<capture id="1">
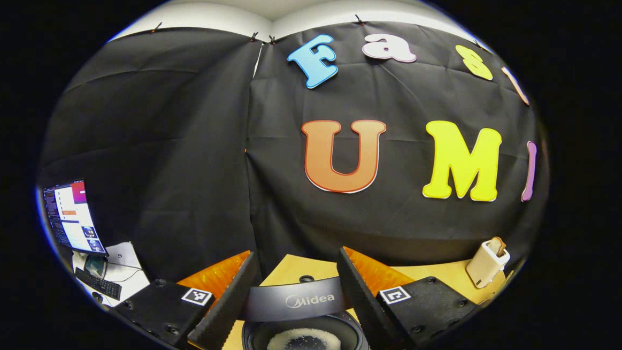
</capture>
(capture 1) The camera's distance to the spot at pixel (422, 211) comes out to 462 millimetres.
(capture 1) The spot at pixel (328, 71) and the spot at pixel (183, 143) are 681 millimetres apart.
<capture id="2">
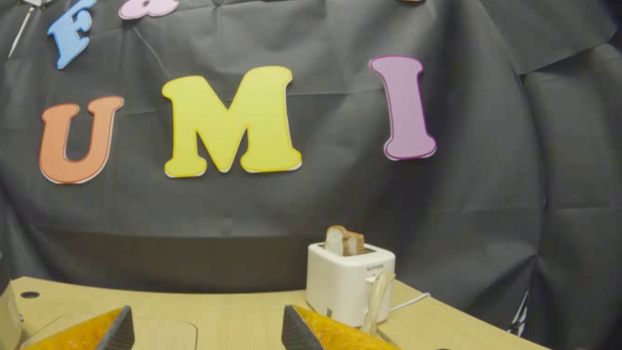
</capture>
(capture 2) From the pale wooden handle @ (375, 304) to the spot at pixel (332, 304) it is 170 millimetres.
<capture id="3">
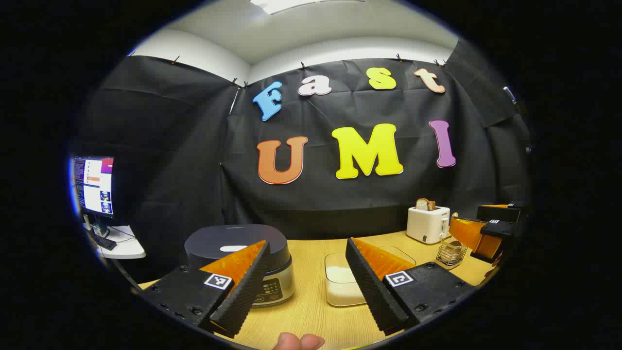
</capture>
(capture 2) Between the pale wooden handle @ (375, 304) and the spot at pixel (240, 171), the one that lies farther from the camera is the spot at pixel (240, 171).
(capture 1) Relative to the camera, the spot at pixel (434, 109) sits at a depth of 405 millimetres.
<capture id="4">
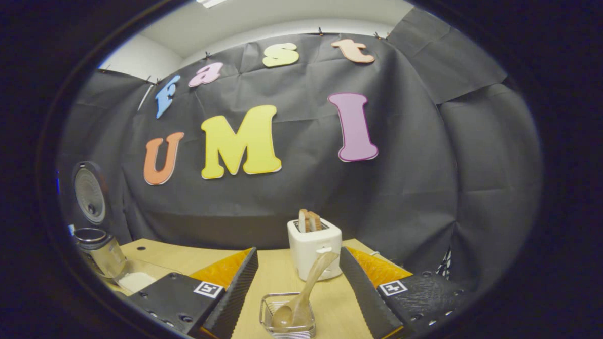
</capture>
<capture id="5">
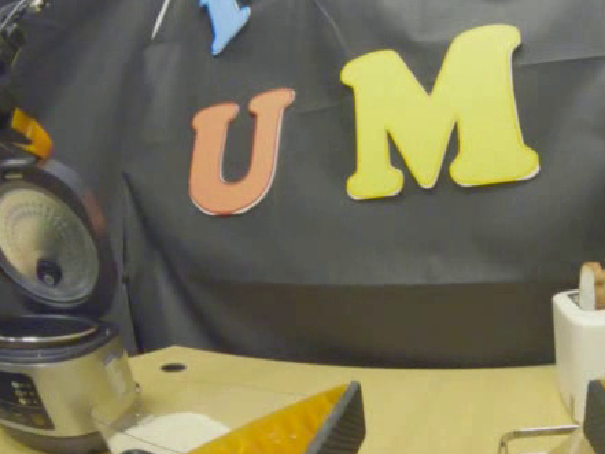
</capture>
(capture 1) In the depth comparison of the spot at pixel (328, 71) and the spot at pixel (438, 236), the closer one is the spot at pixel (438, 236).
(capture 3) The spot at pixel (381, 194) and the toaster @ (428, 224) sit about 266 millimetres from each other.
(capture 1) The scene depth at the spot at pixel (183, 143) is 531 millimetres.
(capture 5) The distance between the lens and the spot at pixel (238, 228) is 1017 millimetres.
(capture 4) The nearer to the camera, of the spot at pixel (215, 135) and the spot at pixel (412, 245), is the spot at pixel (412, 245).
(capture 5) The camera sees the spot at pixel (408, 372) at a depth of 759 millimetres.
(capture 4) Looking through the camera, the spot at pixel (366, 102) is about 607 millimetres away.
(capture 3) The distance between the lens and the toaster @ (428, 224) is 418 millimetres.
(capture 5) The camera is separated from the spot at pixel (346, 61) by 876 millimetres.
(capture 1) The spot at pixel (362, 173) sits 554 millimetres from the camera.
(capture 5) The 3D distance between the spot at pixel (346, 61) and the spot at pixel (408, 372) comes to 700 millimetres.
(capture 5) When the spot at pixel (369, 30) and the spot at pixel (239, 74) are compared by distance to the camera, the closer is the spot at pixel (369, 30).
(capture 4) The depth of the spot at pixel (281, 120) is 634 millimetres.
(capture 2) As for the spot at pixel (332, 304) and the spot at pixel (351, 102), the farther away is the spot at pixel (351, 102).
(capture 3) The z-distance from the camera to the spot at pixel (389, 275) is 65 millimetres.
